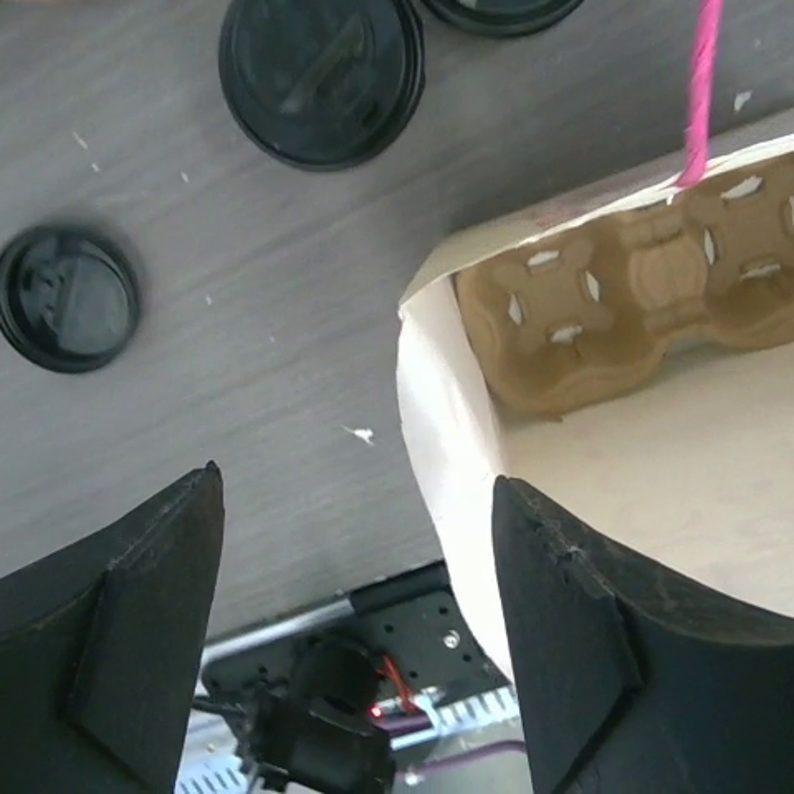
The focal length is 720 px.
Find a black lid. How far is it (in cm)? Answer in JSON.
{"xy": [321, 57], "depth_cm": 29.8}
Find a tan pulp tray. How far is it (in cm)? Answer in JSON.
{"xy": [750, 265], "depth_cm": 39.2}
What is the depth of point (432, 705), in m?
0.51
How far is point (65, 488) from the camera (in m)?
0.50
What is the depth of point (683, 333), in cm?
37.0
